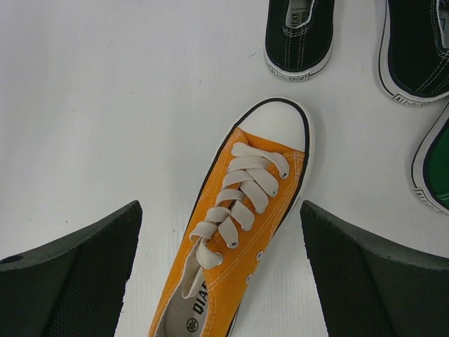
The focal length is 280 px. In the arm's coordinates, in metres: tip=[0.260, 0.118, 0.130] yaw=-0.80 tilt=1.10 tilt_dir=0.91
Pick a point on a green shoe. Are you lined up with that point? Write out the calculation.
Green shoe: pixel (431, 161)
Spot straight below the gripper: (240, 213)
Offset right in the picture ≈ 0.140 m
Offset up in the picture ≈ 0.037 m
Picture right, in the arm's axes = (cos(yaw), sin(yaw)) = (cos(-0.80), sin(-0.80)) = (0.697, -0.717)
Picture up, in the arm's axes = (-sin(yaw), cos(yaw)) = (0.717, 0.697)
Move = offset right * picture right + offset up * picture up = 0.140 * (0.697, -0.717) + 0.037 * (0.717, 0.697) = (0.124, -0.075) m
New position = tip + move = (0.260, 0.118) + (0.124, -0.075) = (0.384, 0.043) m
Length of the move = sqrt(0.124^2 + (-0.075)^2) = 0.145 m
Lined up (within 0.02 m)? 0.145 >= 0.02, so no
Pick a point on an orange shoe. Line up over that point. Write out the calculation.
Orange shoe: pixel (259, 171)
Spot straight below the gripper: (240, 213)
Offset right in the picture ≈ 0.014 m
Offset up in the picture ≈ 0.032 m
Picture right, in the arm's axes = (cos(yaw), sin(yaw)) = (cos(-0.80), sin(-0.80)) = (0.697, -0.717)
Picture up, in the arm's axes = (-sin(yaw), cos(yaw)) = (0.717, 0.697)
Move = offset right * picture right + offset up * picture up = 0.014 * (0.697, -0.717) + 0.032 * (0.717, 0.697) = (0.033, 0.012) m
New position = tip + move = (0.260, 0.118) + (0.033, 0.012) = (0.293, 0.130) m
Length of the move = sqrt(0.033^2 + 0.012^2) = 0.035 m
Lined up already (within 0.02 m)? 0.035 >= 0.02, so no
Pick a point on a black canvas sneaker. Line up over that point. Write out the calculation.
Black canvas sneaker: pixel (299, 26)
Spot straight below the gripper: (240, 213)
Offset right in the picture ≈ 0.051 m
Offset up in the picture ≈ 0.134 m
Picture right, in the arm's axes = (cos(yaw), sin(yaw)) = (cos(-0.80), sin(-0.80)) = (0.697, -0.717)
Picture up, in the arm's axes = (-sin(yaw), cos(yaw)) = (0.717, 0.697)
Move = offset right * picture right + offset up * picture up = 0.051 * (0.697, -0.717) + 0.134 * (0.717, 0.697) = (0.132, 0.057) m
New position = tip + move = (0.260, 0.118) + (0.132, 0.057) = (0.392, 0.175) m
Length of the move = sqrt(0.132^2 + 0.057^2) = 0.144 m
Lined up already (within 0.02 m)? 0.144 >= 0.02, so no
